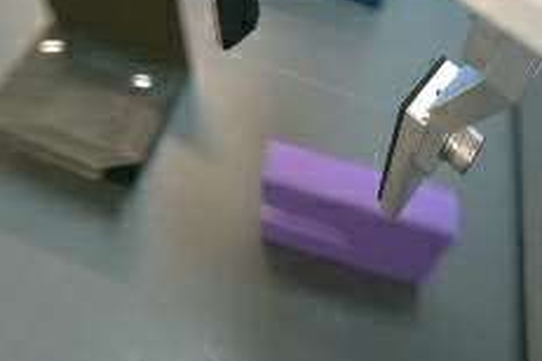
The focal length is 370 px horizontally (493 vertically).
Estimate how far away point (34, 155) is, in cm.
24.3
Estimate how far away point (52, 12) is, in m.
0.287
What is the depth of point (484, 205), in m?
0.251
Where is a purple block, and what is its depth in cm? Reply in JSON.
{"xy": [322, 205], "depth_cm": 18.9}
